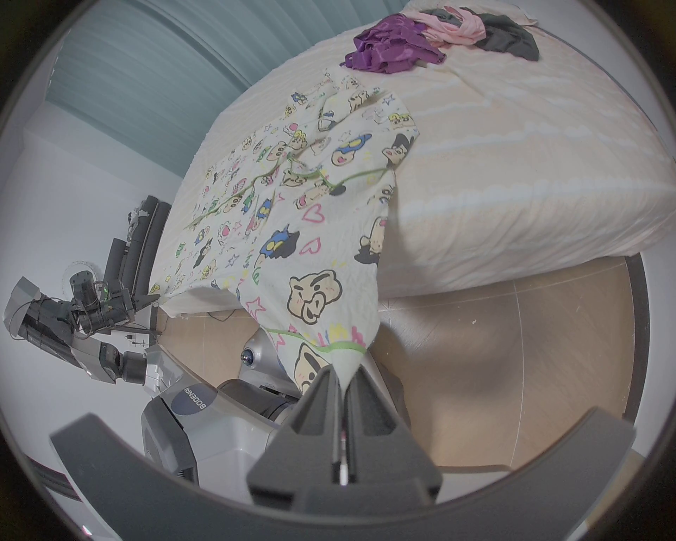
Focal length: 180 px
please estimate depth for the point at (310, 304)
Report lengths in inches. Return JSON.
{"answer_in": 4.5}
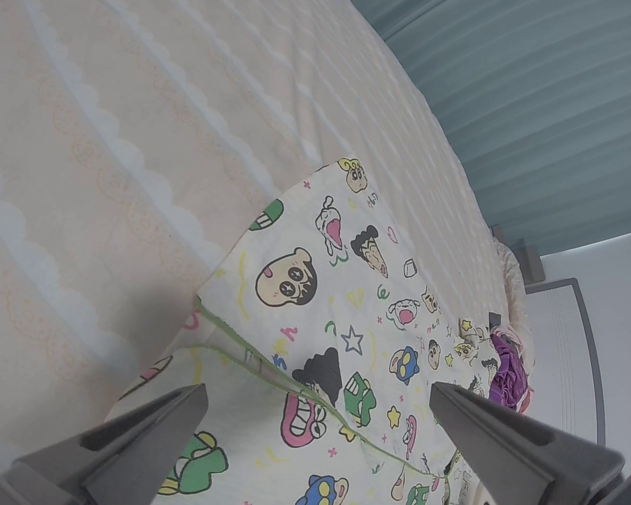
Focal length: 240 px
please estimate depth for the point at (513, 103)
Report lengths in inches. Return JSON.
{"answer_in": 37.4}
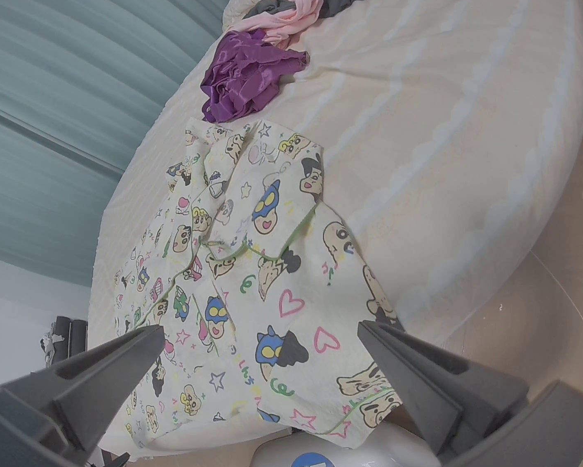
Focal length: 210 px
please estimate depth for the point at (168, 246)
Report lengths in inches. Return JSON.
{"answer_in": 14.3}
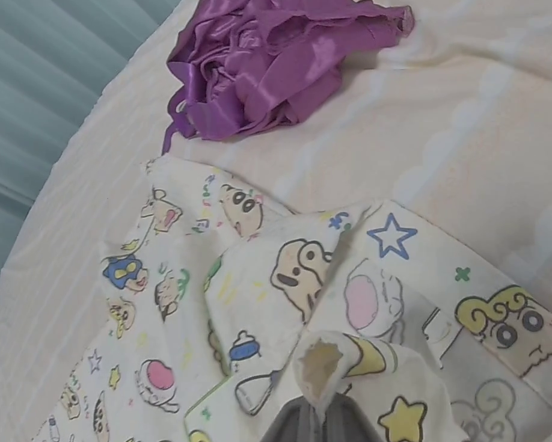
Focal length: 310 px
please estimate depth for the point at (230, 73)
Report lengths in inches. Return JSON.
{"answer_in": 10.5}
